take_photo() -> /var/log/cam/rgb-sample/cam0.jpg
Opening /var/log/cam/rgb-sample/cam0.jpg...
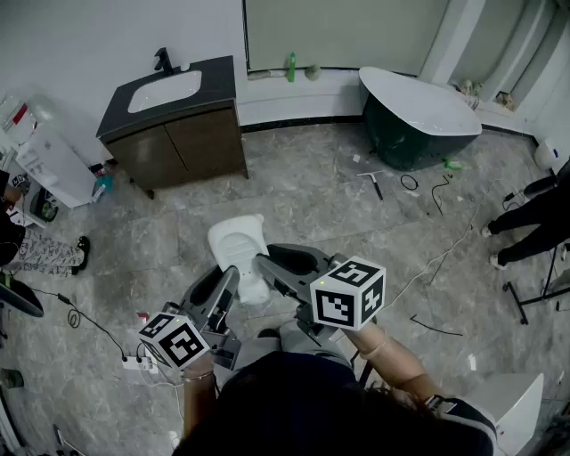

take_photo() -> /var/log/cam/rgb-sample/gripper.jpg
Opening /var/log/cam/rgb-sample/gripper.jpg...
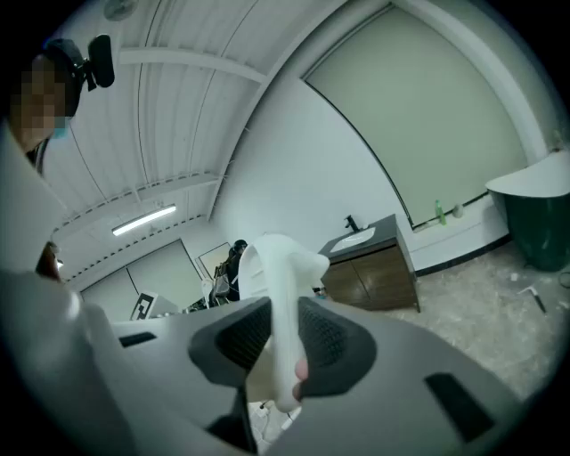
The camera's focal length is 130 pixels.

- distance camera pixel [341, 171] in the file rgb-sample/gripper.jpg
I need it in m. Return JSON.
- {"estimate_m": 1.20}
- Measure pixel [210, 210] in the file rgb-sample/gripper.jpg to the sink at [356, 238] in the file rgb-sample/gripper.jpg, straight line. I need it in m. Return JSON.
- {"estimate_m": 3.29}
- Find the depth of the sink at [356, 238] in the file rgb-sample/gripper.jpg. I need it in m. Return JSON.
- {"estimate_m": 1.11}
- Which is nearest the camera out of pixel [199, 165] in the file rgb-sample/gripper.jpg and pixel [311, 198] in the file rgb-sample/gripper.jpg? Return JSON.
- {"estimate": "pixel [311, 198] in the file rgb-sample/gripper.jpg"}
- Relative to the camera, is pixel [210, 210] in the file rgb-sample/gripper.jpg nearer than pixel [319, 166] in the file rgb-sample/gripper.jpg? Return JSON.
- {"estimate": false}
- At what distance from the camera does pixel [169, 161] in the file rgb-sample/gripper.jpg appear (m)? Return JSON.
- {"estimate_m": 1.46}
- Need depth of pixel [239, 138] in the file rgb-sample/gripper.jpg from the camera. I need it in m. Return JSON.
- {"estimate_m": 1.85}
